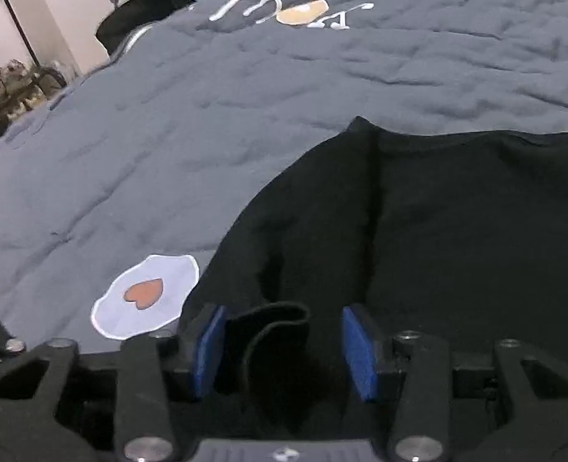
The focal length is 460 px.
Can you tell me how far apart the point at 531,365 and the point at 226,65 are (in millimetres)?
449

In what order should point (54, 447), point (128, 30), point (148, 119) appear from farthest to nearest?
1. point (128, 30)
2. point (148, 119)
3. point (54, 447)

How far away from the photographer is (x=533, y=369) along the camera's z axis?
0.265ft

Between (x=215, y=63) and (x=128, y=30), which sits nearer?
(x=215, y=63)

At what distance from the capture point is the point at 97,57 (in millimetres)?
1749

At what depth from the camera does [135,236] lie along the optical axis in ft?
1.04

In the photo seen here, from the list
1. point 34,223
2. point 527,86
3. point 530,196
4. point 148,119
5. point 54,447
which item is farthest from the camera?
point 148,119

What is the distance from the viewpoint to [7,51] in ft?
5.69

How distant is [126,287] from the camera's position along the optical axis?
0.28 m

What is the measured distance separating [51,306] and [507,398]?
0.977ft

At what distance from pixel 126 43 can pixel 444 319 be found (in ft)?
1.80

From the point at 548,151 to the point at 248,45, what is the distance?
1.168 ft

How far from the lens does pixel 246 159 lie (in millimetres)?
341

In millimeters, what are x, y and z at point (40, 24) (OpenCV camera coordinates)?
(-1028, -851, 1608)

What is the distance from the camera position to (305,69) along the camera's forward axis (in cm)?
41.2

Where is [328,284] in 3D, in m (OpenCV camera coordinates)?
(0.020, 0.024, 0.205)

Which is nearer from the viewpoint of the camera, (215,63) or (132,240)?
(132,240)

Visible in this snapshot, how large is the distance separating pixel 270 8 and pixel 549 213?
445mm

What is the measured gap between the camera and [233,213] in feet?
1.00

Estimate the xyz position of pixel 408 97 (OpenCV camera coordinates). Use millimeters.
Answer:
(96, -101, 336)

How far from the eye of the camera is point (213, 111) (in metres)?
0.41

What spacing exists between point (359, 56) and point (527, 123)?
0.589ft

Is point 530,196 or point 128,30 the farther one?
point 128,30
